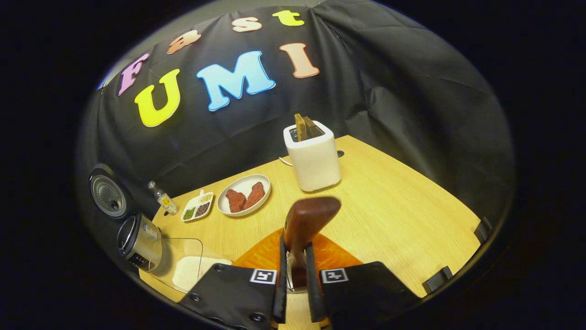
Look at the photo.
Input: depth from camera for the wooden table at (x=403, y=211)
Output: 24.3 cm
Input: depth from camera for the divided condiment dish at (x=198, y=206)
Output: 46.9 cm
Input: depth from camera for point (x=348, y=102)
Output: 75.2 cm
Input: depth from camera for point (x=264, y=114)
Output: 68.7 cm
